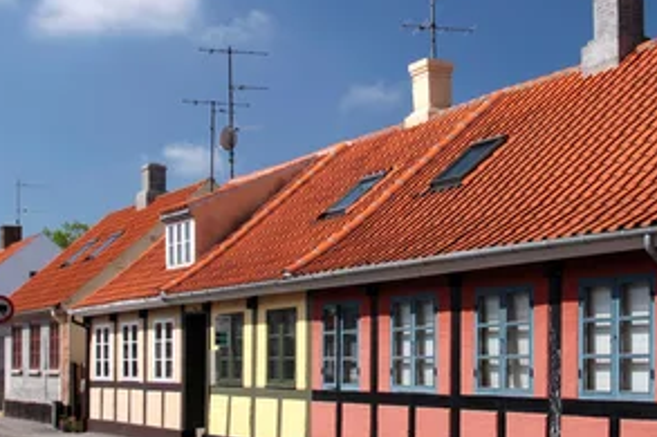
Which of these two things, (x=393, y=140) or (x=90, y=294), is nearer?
(x=393, y=140)

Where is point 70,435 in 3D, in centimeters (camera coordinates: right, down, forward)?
(-532, 449, 2878)

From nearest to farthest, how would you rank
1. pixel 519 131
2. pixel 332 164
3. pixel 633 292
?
pixel 633 292 < pixel 519 131 < pixel 332 164

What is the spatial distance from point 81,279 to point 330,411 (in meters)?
15.0

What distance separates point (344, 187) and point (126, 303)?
18.7 ft

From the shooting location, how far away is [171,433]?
2504cm

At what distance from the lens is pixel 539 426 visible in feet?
46.0

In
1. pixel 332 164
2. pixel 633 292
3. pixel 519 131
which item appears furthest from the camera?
pixel 332 164

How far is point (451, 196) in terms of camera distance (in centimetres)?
1732

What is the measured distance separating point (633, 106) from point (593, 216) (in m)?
3.11

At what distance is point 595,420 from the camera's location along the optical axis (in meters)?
13.2

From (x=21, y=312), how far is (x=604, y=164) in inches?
923

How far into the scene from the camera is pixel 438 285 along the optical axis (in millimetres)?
15860

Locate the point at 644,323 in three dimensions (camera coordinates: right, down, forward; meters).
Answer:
(3.00, 1.00, 12.70)

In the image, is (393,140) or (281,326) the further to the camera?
(393,140)

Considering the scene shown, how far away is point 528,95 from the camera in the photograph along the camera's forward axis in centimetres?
1977

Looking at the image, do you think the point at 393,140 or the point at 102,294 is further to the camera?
the point at 102,294

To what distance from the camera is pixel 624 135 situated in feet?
49.4

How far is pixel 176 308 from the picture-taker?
2492 centimetres

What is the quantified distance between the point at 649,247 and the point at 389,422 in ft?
19.3

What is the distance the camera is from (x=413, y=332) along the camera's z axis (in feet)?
54.2

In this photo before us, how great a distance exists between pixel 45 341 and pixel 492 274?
21.8 m

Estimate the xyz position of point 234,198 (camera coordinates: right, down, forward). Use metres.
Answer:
(-1.82, -0.40, 26.37)
